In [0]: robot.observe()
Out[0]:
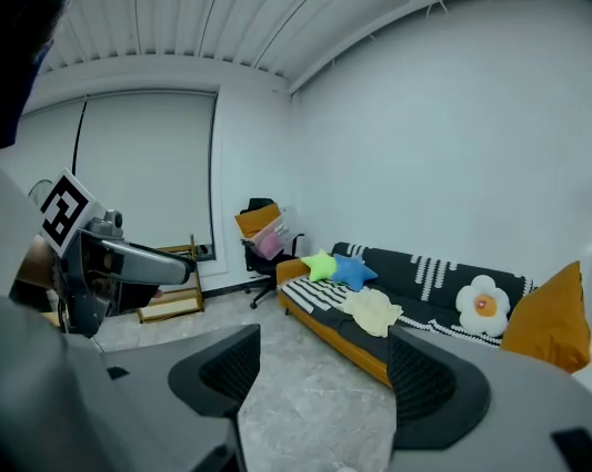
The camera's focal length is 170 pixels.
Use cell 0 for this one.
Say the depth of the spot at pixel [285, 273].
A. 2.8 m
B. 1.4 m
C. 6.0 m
B. 1.4 m
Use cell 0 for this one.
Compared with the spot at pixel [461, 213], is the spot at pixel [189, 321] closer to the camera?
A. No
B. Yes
A. No
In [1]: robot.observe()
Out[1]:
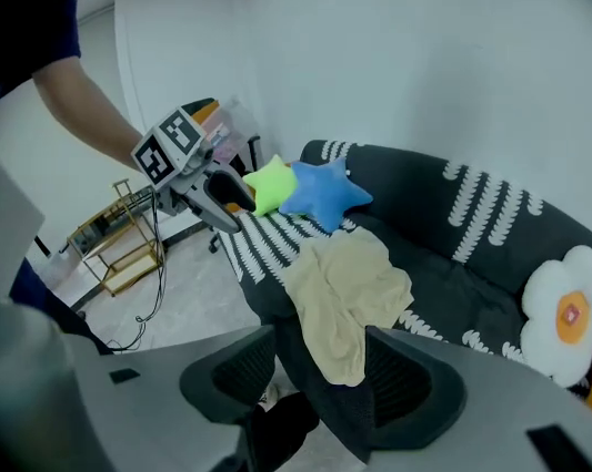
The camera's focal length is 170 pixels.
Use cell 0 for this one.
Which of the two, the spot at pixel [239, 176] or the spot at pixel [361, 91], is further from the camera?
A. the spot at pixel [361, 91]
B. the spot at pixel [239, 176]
B. the spot at pixel [239, 176]
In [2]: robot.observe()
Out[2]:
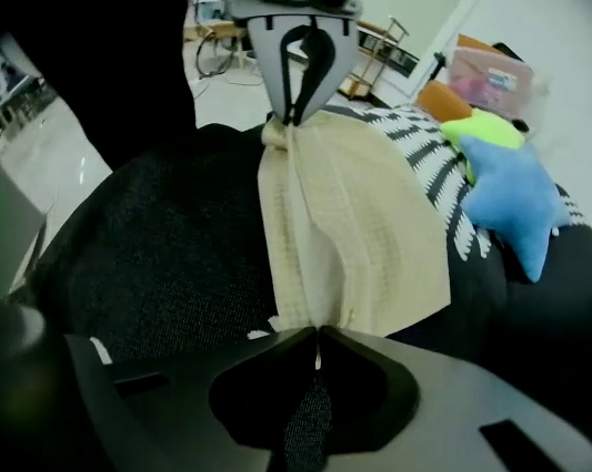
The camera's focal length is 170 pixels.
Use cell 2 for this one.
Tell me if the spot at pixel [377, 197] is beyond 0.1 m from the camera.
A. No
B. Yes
B. Yes
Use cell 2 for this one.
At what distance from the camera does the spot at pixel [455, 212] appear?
0.2 m
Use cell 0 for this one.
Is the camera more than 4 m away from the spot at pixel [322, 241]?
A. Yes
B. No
B. No
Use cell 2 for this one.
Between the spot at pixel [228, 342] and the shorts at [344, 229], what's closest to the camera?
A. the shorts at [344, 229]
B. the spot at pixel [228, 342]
B. the spot at pixel [228, 342]
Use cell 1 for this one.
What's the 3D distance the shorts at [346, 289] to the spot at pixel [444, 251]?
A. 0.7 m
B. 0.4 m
B. 0.4 m
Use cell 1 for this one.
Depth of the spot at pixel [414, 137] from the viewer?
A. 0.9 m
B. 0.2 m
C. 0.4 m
C. 0.4 m
